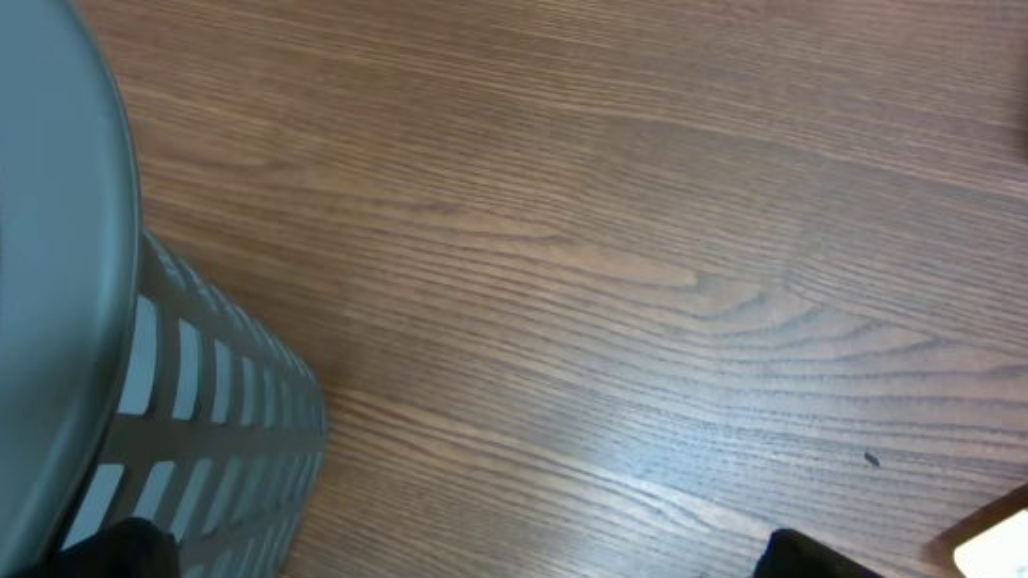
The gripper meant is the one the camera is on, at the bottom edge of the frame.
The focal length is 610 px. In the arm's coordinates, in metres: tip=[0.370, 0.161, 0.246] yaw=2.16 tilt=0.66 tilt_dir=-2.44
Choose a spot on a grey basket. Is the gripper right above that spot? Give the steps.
Grey basket: pixel (68, 369)
Where the gripper would land: (499, 490)
Gap right in the image: about -0.050 m
Gap up in the image: about 0.026 m
Image right, in the arm's axes = (cos(yaw), sin(yaw)) = (cos(2.16), sin(2.16)) = (-0.556, 0.831)
Image up, in the arm's axes = (-sin(yaw), cos(yaw)) = (-0.831, -0.556)
Move = gap right * image right + gap up * image up = -0.050 * (-0.556, 0.831) + 0.026 * (-0.831, -0.556) = (0.006, -0.056) m
New position = tip + move = (0.370, 0.161) + (0.006, -0.056) = (0.376, 0.105) m
Distance to move = sqrt(0.006^2 + (-0.056)^2) = 0.056 m
Lined up (within 0.02 m)? 0.056 >= 0.02, so no
